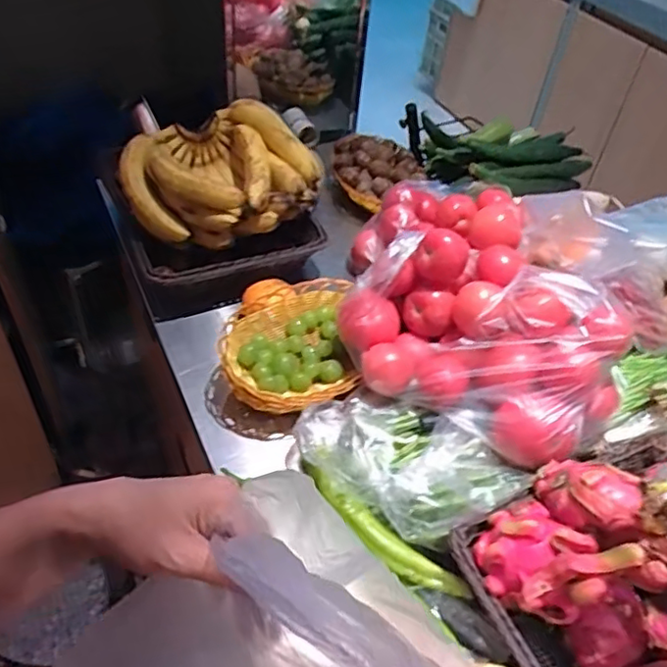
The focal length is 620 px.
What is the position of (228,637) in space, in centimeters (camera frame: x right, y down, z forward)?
(-6.4, 18.4, 37.4)

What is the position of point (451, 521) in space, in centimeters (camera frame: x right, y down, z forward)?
(12.5, 19.9, 65.3)

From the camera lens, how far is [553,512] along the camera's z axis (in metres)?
0.618

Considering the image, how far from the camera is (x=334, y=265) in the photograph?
105.7 centimetres

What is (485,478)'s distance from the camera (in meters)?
0.692

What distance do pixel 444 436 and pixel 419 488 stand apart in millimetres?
92

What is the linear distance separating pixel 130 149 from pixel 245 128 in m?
0.173

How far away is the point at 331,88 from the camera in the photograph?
1.431 metres

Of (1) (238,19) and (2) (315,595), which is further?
(1) (238,19)

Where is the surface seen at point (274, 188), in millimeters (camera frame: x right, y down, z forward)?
(-87, -211, 899)

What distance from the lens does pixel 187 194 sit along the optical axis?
2.851 ft

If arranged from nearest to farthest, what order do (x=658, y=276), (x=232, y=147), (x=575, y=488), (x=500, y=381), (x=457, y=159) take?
1. (x=575, y=488)
2. (x=500, y=381)
3. (x=658, y=276)
4. (x=232, y=147)
5. (x=457, y=159)

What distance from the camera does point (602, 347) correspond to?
0.680m

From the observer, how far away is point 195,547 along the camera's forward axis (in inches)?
13.58

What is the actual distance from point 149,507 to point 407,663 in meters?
0.171

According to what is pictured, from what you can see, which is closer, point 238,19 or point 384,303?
point 384,303

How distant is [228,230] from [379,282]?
0.251 m

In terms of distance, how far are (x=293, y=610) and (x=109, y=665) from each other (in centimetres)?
24.7

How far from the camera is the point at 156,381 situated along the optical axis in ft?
4.949

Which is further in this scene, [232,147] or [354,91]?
[354,91]

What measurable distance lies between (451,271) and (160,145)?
455mm

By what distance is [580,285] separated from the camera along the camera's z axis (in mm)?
721

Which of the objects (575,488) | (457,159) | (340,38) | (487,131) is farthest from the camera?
(340,38)
